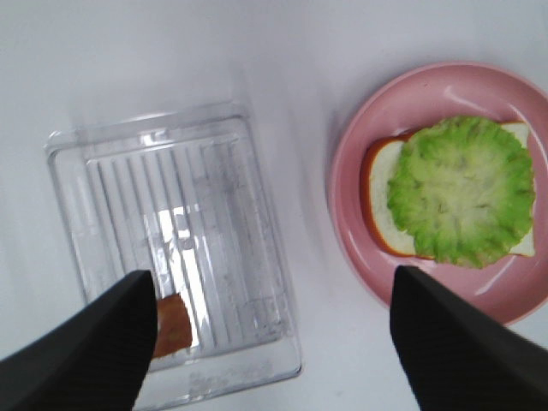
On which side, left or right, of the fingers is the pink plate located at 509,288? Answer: I'd say right.
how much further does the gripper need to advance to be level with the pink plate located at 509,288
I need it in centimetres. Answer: 19.1 centimetres along the approach axis.
